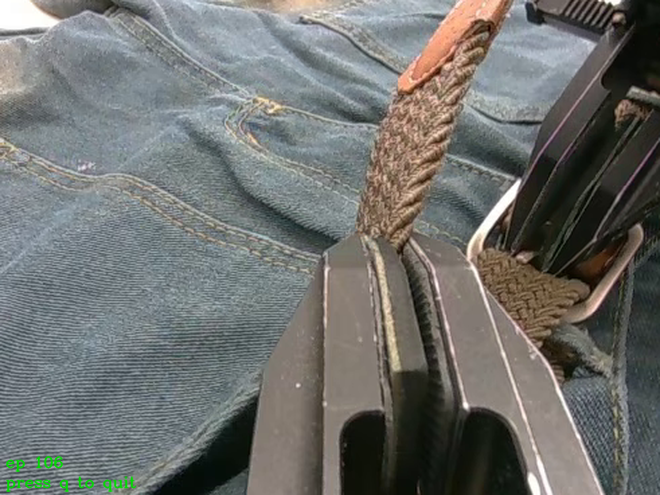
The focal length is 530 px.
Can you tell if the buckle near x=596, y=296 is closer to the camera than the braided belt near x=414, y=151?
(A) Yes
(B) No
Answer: B
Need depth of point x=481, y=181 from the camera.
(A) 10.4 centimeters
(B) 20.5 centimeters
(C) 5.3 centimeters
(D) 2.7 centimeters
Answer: B
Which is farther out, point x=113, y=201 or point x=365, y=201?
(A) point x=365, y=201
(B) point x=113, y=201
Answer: B
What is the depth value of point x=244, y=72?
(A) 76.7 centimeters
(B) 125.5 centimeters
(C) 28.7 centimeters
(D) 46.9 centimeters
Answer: C
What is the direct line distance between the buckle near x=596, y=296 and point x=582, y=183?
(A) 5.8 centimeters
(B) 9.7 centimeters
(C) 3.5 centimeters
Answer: C
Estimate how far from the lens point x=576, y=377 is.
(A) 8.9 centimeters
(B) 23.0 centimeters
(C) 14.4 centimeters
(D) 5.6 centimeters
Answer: C
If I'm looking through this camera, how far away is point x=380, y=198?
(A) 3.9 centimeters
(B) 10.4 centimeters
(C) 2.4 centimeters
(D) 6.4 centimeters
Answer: B
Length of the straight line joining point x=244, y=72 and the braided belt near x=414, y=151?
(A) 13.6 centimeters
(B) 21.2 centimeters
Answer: B
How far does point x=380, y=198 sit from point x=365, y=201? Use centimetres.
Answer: 1.1 centimeters
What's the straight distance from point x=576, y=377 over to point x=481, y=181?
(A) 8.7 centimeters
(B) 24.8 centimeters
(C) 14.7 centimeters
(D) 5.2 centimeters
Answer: A
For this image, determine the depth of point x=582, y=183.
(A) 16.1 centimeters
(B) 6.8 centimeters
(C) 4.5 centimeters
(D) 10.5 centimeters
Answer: A
